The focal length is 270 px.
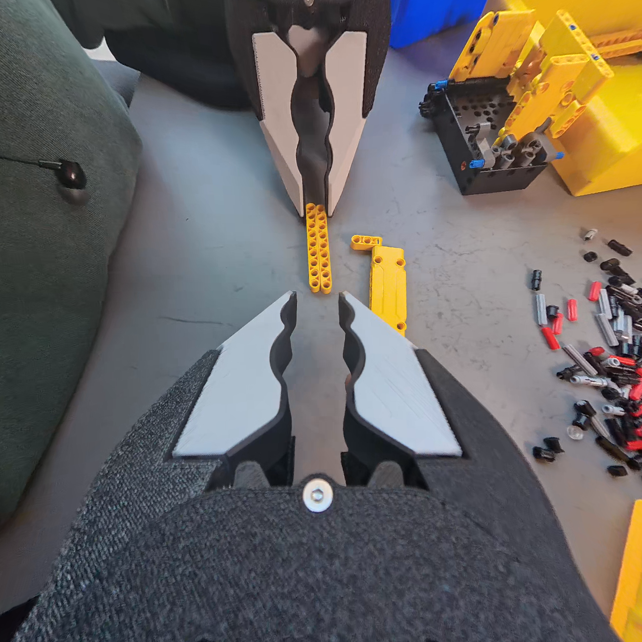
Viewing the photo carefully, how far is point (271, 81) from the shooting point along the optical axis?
164 millimetres

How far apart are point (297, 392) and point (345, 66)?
0.659 ft

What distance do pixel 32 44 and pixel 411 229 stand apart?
0.793ft

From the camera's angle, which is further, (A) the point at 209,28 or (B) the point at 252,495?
(A) the point at 209,28

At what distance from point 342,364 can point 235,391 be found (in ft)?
0.350

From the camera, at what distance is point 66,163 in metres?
0.149

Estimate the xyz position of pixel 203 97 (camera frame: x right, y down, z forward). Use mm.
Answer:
(-107, -202, 244)

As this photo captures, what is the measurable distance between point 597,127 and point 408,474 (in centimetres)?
27.1

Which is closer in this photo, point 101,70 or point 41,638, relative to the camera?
point 41,638

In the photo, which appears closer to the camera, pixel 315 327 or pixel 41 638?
pixel 41 638

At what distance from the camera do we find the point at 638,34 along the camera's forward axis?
0.911 ft

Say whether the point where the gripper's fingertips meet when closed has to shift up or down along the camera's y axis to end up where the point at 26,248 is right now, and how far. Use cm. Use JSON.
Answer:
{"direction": "up", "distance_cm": 2.3}

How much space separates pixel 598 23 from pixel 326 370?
1.495 ft

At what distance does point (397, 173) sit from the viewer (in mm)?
231

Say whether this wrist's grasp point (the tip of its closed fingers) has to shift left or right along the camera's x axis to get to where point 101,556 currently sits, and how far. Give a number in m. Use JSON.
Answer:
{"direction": "left", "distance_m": 0.038}

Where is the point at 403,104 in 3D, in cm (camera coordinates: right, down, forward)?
(7.9, -20.7, 25.8)

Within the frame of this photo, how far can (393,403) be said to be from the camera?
0.075 metres

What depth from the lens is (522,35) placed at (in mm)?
199

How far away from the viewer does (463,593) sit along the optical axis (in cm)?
4.0

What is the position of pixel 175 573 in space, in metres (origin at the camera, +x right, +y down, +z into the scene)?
(-0.023, 0.039, 0.042)

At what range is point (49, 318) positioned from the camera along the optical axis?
0.502ft

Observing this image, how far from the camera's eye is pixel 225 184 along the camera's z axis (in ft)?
0.721

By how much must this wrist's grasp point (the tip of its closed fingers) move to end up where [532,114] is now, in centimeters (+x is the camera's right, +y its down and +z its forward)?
(14.4, -12.6, 3.0)

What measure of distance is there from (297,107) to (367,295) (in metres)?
0.197

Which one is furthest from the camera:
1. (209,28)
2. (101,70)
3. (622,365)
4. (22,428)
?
(101,70)

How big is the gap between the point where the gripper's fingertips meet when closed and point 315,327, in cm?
3.7

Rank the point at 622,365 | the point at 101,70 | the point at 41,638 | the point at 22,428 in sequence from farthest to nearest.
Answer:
1. the point at 101,70
2. the point at 622,365
3. the point at 22,428
4. the point at 41,638
